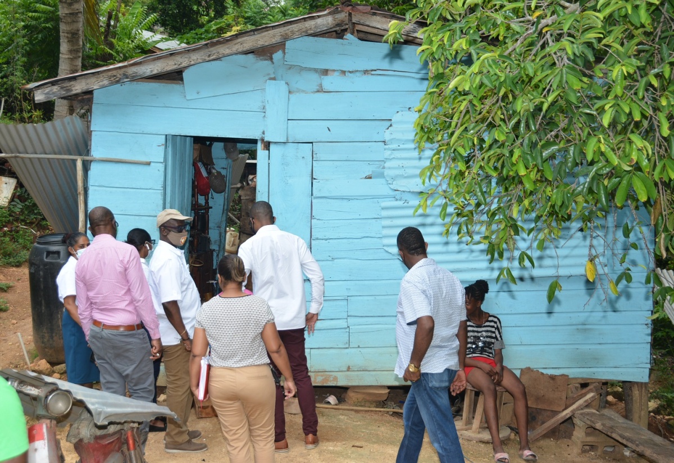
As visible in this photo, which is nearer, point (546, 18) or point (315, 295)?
point (546, 18)

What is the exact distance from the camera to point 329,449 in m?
4.89

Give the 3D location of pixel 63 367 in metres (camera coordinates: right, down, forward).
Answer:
(-2.97, 1.47, 6.53)

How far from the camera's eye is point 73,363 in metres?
5.23

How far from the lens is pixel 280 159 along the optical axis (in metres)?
5.62

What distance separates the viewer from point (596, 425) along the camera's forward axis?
544 cm

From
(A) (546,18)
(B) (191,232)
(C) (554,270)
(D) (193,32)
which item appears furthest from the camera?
(D) (193,32)

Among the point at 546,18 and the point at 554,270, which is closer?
the point at 546,18

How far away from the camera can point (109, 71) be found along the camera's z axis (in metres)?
5.23

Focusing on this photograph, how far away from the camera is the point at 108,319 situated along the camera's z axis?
4141 millimetres

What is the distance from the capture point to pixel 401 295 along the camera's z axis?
3783mm

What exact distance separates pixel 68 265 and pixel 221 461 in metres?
1.95

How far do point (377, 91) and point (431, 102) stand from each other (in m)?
1.85

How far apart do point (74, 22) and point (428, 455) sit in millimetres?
7615

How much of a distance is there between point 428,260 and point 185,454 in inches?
98.1

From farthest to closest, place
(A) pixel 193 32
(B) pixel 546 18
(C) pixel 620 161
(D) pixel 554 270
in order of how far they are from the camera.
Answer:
(A) pixel 193 32 > (D) pixel 554 270 > (B) pixel 546 18 > (C) pixel 620 161

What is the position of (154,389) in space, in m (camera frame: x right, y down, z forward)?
(-1.35, 1.17, 4.46)

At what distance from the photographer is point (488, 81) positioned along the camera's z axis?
2994 millimetres

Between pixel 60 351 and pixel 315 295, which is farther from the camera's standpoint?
pixel 60 351

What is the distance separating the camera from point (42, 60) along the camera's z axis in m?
13.4

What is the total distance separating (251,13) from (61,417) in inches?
562

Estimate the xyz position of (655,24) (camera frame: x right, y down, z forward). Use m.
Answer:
(1.79, -1.16, 3.38)

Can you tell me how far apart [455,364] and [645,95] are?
1932mm
